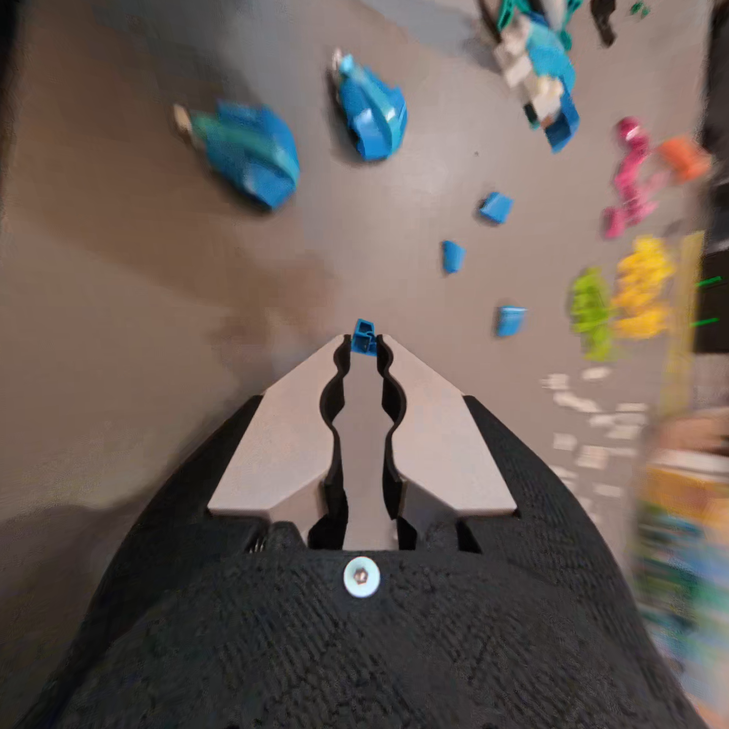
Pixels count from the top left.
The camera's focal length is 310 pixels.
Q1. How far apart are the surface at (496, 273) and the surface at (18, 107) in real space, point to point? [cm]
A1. approx. 25.3 cm

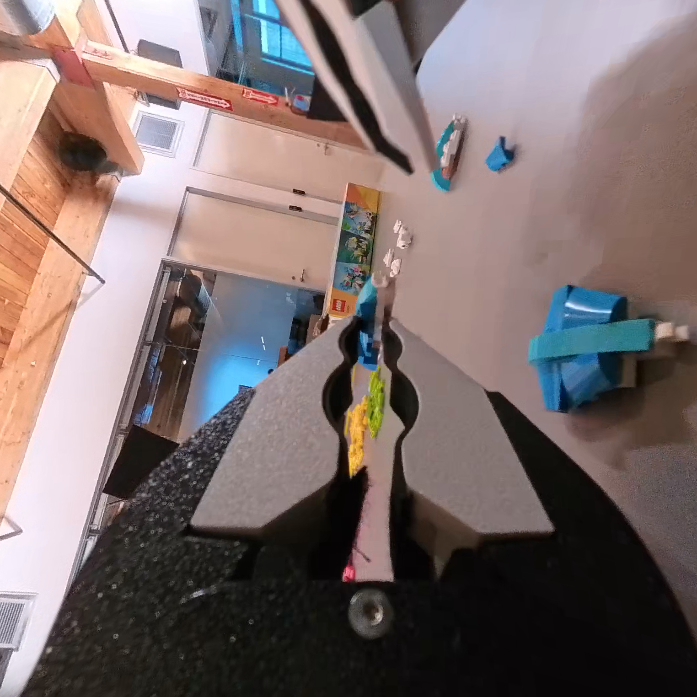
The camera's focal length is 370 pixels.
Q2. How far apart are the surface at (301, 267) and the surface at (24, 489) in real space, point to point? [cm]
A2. approx. 341.2 cm

